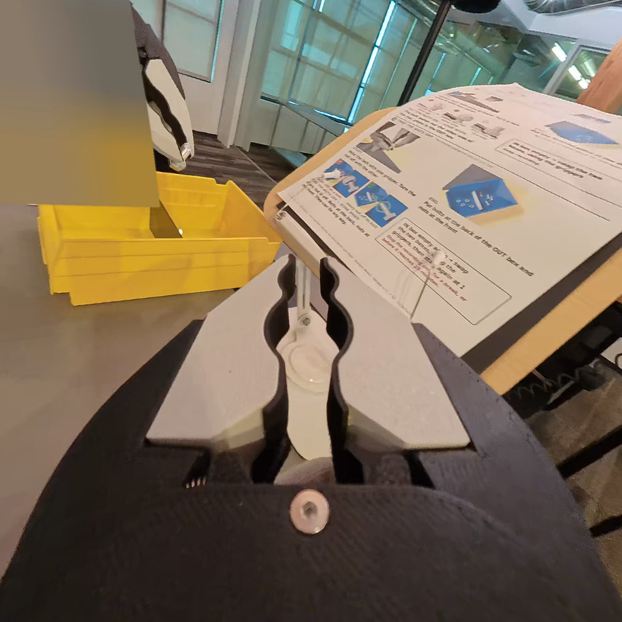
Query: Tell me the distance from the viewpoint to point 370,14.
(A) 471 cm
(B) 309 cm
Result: A
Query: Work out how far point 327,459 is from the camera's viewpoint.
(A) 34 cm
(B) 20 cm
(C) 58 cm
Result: A
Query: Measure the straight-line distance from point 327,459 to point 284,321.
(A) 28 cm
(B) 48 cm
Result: A
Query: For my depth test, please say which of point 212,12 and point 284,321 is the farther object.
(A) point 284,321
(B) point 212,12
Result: B
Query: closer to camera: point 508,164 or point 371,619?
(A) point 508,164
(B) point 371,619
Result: B
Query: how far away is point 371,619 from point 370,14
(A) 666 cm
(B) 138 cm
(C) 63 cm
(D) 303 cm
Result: A
